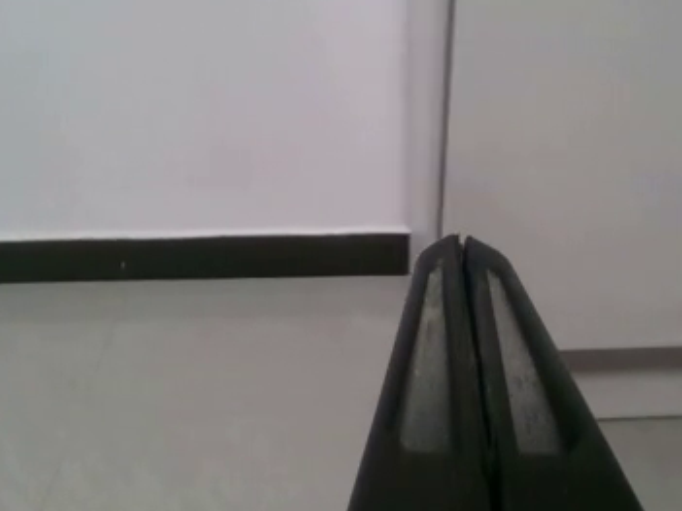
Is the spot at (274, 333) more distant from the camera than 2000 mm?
No
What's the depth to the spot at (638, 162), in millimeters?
424 mm
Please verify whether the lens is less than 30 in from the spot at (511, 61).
Yes
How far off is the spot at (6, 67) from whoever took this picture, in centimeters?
65.3 cm
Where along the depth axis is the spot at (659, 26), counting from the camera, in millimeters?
365 mm
